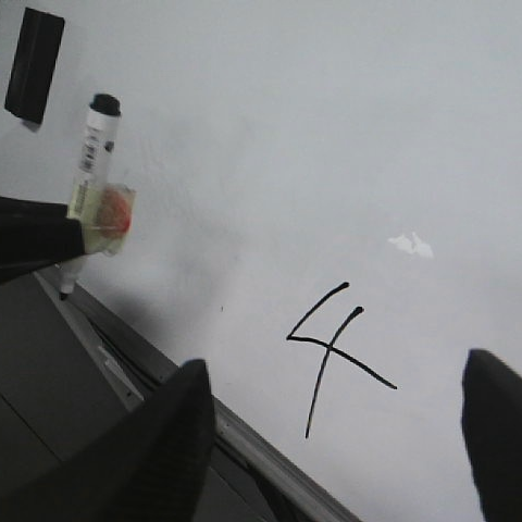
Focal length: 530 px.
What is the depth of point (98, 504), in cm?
6.4
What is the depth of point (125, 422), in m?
0.086
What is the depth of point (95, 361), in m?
1.185
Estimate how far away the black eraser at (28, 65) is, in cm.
56.9
